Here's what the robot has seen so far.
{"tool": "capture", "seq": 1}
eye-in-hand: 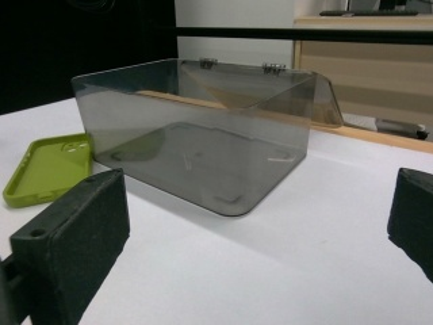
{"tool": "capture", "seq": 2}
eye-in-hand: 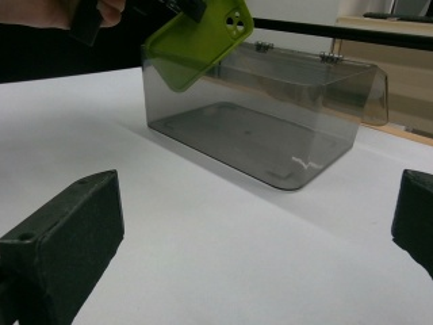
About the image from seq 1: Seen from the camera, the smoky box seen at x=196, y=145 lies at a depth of 24 centimeters.
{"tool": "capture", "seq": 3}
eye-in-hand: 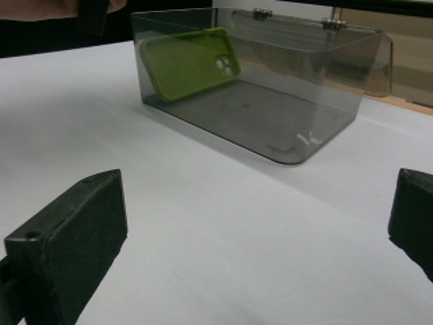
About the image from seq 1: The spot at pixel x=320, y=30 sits 105 centimeters from the camera.
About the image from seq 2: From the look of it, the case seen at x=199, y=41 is 37 centimeters from the camera.
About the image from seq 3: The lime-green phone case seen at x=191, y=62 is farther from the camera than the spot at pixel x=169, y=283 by 12 centimeters.
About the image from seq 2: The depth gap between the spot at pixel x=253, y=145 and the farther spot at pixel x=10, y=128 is 10 centimeters.
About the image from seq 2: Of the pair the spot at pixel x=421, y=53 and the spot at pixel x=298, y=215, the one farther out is the spot at pixel x=421, y=53.
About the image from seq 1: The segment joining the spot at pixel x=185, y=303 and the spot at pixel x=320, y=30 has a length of 111 centimeters.
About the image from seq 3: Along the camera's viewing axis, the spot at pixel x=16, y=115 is 33 centimeters out.
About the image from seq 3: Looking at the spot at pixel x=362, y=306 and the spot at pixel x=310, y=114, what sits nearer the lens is the spot at pixel x=362, y=306.
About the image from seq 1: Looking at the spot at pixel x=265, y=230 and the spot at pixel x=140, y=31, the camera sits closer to the spot at pixel x=265, y=230.
